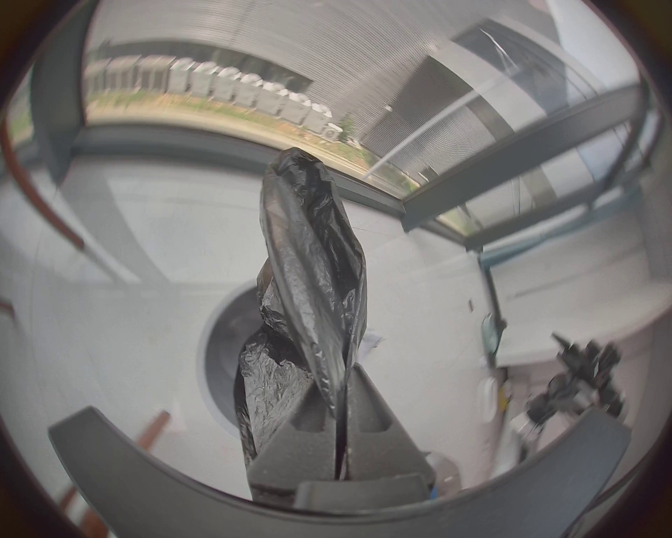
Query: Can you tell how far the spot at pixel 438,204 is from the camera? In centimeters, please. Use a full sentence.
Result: The spot at pixel 438,204 appears at a camera distance of 80.5cm.
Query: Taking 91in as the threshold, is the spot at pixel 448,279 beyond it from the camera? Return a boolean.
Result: false
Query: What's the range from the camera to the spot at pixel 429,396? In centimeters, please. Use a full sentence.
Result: The spot at pixel 429,396 sits 70.4cm from the camera.
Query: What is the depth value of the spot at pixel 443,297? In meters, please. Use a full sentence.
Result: Along the camera's viewing axis, the spot at pixel 443,297 is 1.064m out.
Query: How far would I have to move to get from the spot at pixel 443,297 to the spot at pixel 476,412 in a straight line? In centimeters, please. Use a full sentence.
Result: Measured point to point, the spot at pixel 443,297 and the spot at pixel 476,412 are 117.4cm apart.
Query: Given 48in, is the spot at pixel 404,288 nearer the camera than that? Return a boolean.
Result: true
